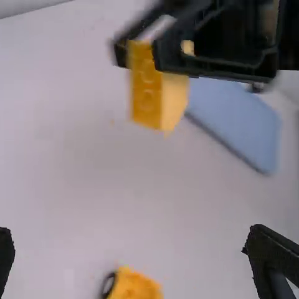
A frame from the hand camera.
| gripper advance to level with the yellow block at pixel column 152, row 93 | 0.07 m |
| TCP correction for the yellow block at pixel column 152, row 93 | 0.01 m to the right; 0.04 m up |
